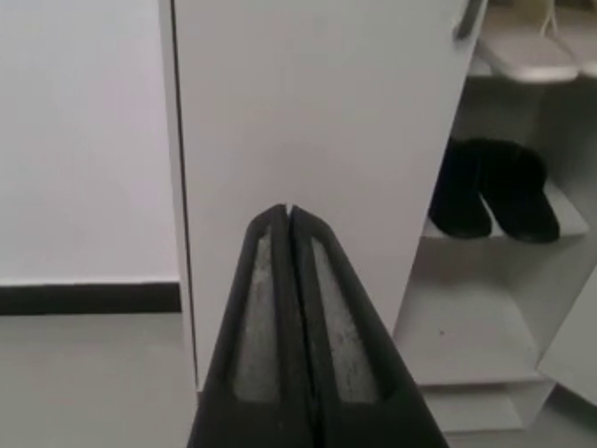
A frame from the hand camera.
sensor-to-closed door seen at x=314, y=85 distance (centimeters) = 53.1
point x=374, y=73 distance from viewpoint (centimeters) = 53.4
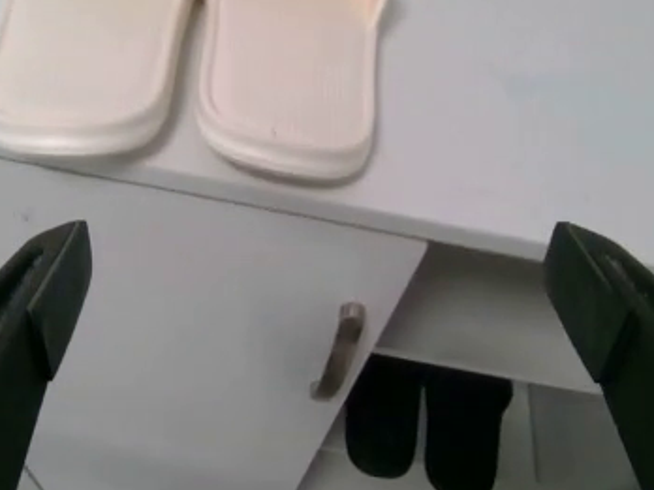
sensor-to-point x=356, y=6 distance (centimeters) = 37.5
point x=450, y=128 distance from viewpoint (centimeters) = 31.0
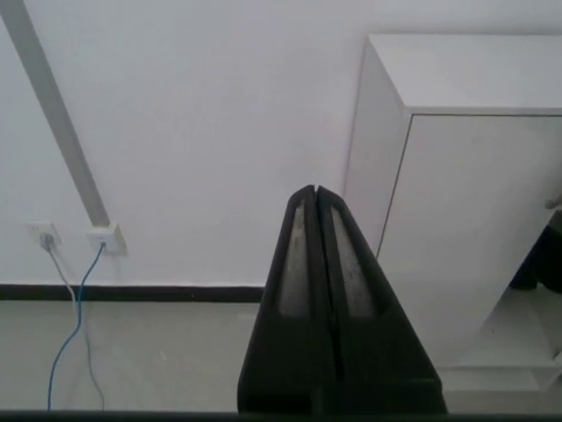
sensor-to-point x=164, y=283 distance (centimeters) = 117.2
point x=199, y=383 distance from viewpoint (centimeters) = 105.2
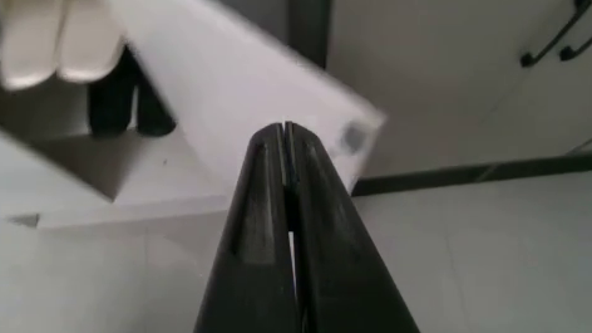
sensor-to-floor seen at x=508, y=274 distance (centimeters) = 107.9
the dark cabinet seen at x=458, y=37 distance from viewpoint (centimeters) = 48.5
